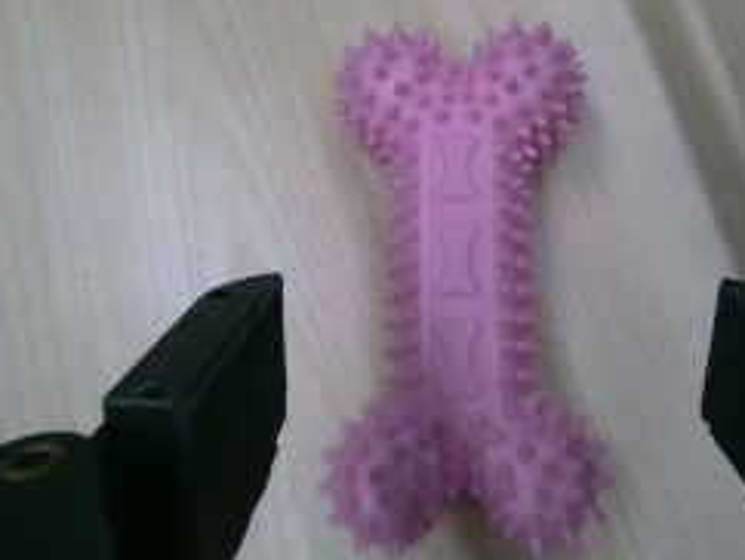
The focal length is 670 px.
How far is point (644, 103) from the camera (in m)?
0.175
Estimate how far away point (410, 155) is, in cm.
14.9
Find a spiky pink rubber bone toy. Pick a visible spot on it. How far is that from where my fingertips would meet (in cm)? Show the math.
Where the fingertips would meet: pixel (482, 306), depth ≈ 11.2 cm
Spiky pink rubber bone toy: pixel (466, 432), depth ≈ 13.1 cm
Ahead = object depth - fingertip depth = 13.1 - 11.2 = 1.9 cm
Right of the fingertips ≈ -0.2 cm
Down from the fingertips ≈ 2.6 cm
Distance = sqrt(ahead^2 + right^2 + down^2) = sqrt(1.9^2 + (-0.2)^2 + 2.6^2) = 3.2 cm
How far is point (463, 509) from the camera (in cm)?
15.4
